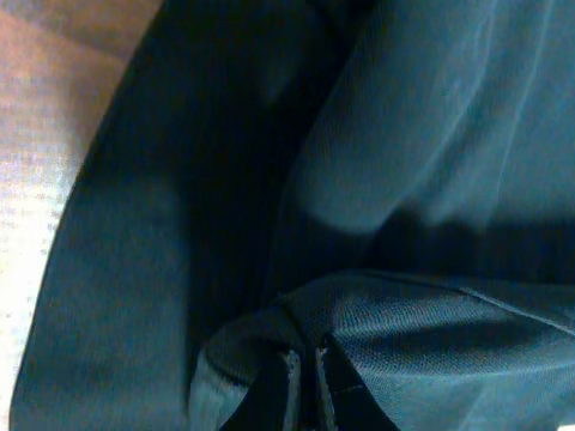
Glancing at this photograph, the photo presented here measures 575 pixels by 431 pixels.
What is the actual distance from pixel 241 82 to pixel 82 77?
0.145 ft

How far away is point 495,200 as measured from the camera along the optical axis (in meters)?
0.15

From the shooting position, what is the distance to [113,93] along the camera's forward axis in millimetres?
115

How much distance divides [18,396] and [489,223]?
182 millimetres

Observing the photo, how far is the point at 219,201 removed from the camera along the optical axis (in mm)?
124

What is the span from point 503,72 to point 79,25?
13.6cm

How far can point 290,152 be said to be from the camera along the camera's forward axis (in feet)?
0.41

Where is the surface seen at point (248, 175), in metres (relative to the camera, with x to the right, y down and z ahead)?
(-0.012, -0.013, 0.124)

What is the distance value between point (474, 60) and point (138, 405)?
162 mm

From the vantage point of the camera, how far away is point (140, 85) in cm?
11.3

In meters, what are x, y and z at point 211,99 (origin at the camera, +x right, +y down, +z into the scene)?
(-0.022, -0.034, 0.117)

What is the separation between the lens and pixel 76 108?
0.11 m

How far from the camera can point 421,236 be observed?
0.473 feet

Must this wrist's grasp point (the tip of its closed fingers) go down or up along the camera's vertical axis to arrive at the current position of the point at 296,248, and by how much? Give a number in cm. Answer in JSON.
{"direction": "up", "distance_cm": 2.3}

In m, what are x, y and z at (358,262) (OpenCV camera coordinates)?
(0.025, 0.017, 0.135)

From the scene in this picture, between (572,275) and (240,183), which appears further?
(572,275)

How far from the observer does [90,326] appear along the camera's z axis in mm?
125

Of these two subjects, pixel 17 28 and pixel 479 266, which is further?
pixel 479 266

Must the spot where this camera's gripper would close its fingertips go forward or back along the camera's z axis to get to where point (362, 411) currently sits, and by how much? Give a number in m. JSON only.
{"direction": "back", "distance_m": 0.037}

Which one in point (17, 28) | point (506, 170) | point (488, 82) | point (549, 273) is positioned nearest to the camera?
point (17, 28)

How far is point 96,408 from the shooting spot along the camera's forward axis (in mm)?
131

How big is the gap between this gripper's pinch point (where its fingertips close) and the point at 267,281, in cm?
3.7

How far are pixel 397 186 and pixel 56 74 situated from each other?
0.351 ft

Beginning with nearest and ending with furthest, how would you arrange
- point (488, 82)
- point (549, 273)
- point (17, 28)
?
point (17, 28)
point (488, 82)
point (549, 273)

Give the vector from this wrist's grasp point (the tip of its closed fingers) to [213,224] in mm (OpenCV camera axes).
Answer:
(-28, -31, 30)

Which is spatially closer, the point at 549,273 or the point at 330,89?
the point at 330,89

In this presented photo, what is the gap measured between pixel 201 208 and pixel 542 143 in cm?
13.9
